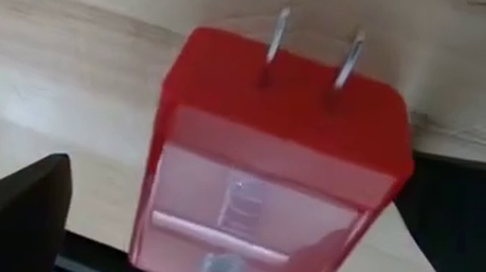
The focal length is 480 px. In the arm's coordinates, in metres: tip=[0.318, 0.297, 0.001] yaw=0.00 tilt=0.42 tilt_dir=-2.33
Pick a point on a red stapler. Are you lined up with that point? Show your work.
Red stapler: at (269, 176)
Going straight down, the gripper lands at: (239, 174)
Gap right in the image ≈ 0.008 m
Gap up in the image ≈ 0.018 m
Image right, in the arm's axes = (cos(yaw), sin(yaw)) = (cos(0.00), sin(0.00)) = (1.000, 0.000)
Image up, in the arm's axes = (-sin(yaw), cos(yaw)) = (0.000, 1.000)
Move = gap right · image right + gap up · image up = 0.008 · (1.000, 0.000) + 0.018 · (0.000, 1.000) = (0.008, 0.018) m
New position = tip + move = (0.318, 0.297) + (0.008, 0.018) = (0.326, 0.315) m
Length of the move = √(0.008² + 0.018²) = 0.01970 m
Lined up (within 0.02 m)? 0.01970 < 0.02, so yes
